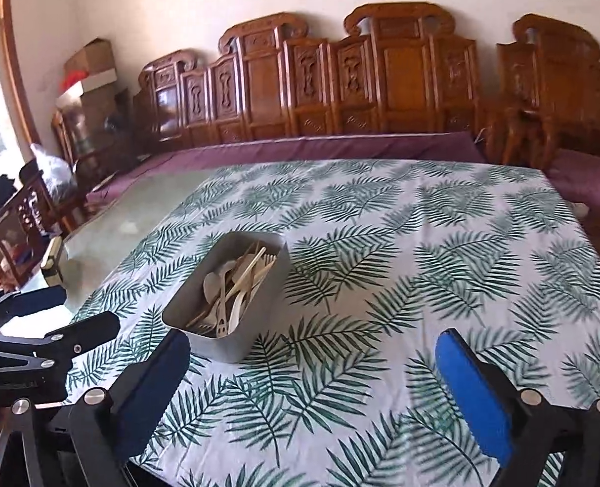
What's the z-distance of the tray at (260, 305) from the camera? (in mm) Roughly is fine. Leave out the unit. 390
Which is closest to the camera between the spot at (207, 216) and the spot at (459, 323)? spot at (459, 323)
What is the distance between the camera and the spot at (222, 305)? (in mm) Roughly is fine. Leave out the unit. 417
